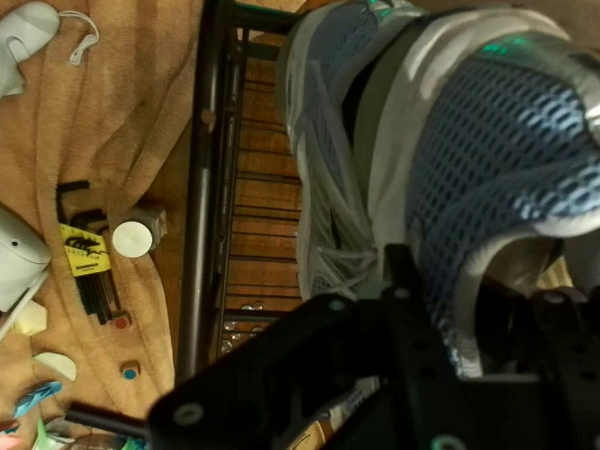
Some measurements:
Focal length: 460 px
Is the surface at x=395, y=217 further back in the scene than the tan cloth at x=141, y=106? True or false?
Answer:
false
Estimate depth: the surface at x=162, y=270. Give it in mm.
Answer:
645 millimeters
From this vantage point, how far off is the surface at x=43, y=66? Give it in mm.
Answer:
554 millimeters
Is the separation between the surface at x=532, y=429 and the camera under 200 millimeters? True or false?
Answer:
true
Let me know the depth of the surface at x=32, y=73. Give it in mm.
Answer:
557 millimeters
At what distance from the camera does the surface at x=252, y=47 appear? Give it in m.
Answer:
0.452 meters
